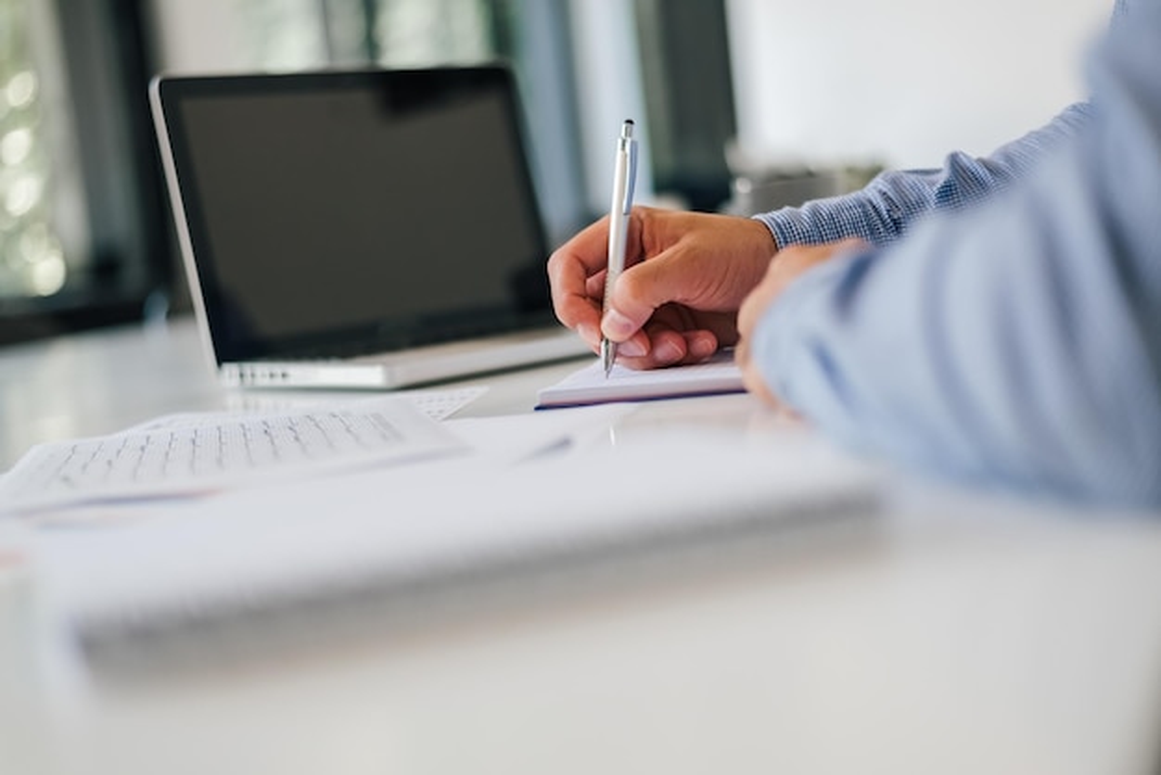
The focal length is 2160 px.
What distance is the silver pen from the camera at? [centimetres] Answer in JSON. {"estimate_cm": 122.1}
How far does the camera sit from the notepad at [644, 382]? [centimetres] Answer in JSON. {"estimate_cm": 112.0}
In three-dimensional space, how far apart are the laptop at [358, 225] and the silver pen at [618, 227]? [centimetres] Answer in JSON. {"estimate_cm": 40.7}
What's the as-the-crow-flies distance from the spot at pixel [269, 230] to the notepad at [644, 382]? [centimetres] Answer in JSON. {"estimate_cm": 49.2}
Which object, the spot at pixel [803, 325] or the laptop, has more distance to the camera? Answer in JSON. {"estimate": "laptop"}
Depth reading at the spot at pixel [904, 616]? [centimetres] Answer in JSON. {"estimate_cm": 76.0}
Which one is less deep in the scene, the spot at pixel [627, 579] or the spot at pixel [269, 230]? Answer in JSON. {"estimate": "spot at pixel [627, 579]"}
